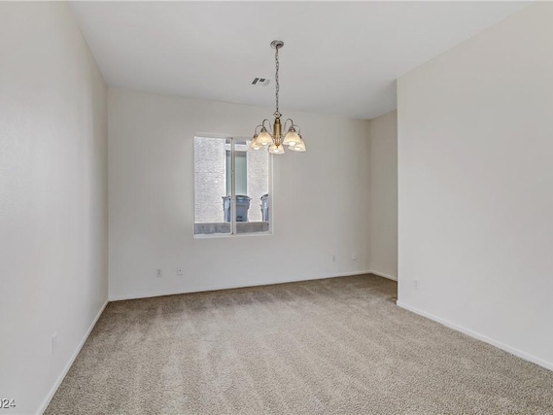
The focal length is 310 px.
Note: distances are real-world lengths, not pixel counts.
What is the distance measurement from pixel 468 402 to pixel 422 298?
163 centimetres

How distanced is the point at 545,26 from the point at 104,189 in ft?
15.1

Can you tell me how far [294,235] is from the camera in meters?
5.10

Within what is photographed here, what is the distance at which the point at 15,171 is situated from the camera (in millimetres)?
1485

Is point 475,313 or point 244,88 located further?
point 244,88

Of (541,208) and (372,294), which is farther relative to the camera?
(372,294)

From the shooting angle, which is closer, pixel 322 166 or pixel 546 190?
pixel 546 190

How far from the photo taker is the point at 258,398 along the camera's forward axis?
78.2 inches

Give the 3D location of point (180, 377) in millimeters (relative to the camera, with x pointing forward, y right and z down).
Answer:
(2218, -701, 1238)

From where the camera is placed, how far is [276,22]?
260 centimetres

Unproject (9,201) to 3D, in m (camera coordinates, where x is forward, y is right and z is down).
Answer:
(1.44, -1.27, -0.03)

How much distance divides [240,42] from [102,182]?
2.32 m

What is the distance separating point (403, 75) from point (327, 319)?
299 cm

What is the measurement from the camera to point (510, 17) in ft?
8.47

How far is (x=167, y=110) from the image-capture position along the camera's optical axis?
432 cm

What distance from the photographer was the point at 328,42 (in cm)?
292

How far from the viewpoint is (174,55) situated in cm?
315

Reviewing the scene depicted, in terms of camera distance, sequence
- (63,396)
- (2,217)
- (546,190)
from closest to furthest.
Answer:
(2,217), (63,396), (546,190)

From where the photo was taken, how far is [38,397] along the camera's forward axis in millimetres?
1768

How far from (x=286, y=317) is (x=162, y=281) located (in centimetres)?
193

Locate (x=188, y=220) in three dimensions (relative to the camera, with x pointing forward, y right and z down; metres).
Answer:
(4.43, -1.29, 0.18)

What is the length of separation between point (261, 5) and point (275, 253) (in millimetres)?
3469

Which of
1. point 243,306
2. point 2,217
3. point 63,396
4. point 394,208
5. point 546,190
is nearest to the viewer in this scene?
point 2,217
